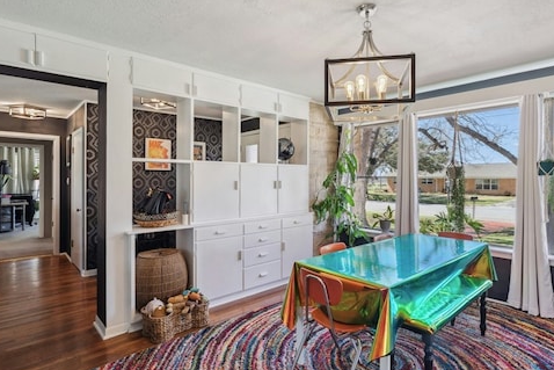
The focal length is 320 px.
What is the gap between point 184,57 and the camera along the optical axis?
3.07 m

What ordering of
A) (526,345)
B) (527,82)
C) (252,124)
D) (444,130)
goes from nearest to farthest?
(526,345) < (527,82) < (444,130) < (252,124)

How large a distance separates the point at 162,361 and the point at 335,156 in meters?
3.51

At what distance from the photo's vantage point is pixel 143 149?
16.0 ft

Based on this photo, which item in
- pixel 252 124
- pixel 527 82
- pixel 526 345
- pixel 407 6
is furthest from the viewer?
pixel 252 124

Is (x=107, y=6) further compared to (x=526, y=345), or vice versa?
(x=526, y=345)

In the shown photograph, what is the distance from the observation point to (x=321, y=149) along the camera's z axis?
4.77 metres

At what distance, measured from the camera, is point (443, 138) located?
3.93 m

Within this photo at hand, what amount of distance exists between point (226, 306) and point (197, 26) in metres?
2.78

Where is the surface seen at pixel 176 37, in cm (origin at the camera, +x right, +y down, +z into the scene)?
(-82, -122, 263)

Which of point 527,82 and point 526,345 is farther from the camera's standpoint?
point 527,82

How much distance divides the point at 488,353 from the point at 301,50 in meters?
2.94

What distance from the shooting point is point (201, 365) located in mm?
2462

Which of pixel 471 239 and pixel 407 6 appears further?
pixel 471 239

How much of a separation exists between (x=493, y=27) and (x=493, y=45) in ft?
1.36

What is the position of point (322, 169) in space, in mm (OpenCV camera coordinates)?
(713, -241, 4803)

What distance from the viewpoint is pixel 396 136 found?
4.46m

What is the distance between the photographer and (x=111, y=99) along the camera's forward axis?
2.92 metres

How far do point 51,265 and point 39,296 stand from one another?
153 centimetres

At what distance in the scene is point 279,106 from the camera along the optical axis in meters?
4.14

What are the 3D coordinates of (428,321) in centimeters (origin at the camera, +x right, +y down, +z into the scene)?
(92, 82, 191)

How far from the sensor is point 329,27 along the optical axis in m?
2.31

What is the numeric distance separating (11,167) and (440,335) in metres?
10.7
